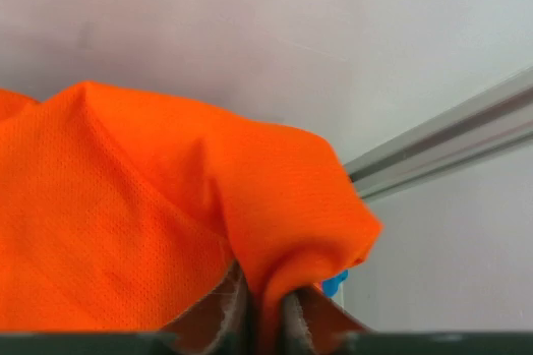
Question: What is the remaining forward travel for the fingers to reach the metal frame post at (x=476, y=127), in inches?
Answer: 4.4 inches in the pointing direction.

Question: Relative to where the hand is now, is the metal frame post at (x=476, y=127) left or right?
Answer: That's right.

Question: Find the distance between the orange-red t-shirt at (x=130, y=219) and the camera. Report lengths in inches.
Answer: Around 6.5 inches.

